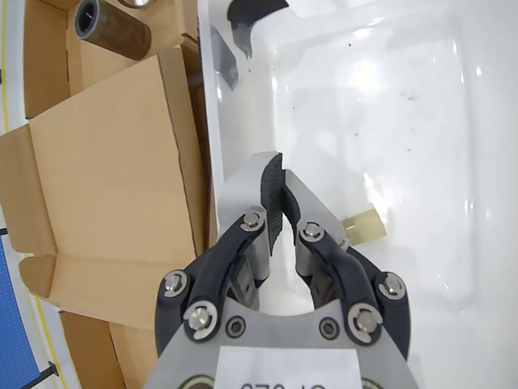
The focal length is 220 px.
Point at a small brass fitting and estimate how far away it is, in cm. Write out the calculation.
Location: (365, 226)
Endpoints: (359, 214), (369, 240)
Apparent size = √((369 - 359)² + (240 - 214)²) = 28 px
Physical size ≈ 2.6 cm
Depth = focal length × physical size / apparent size = 220 × 2.6 / 28 = 20.4 cm
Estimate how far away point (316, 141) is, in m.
0.220
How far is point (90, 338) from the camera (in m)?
0.325
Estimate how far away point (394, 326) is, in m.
0.064
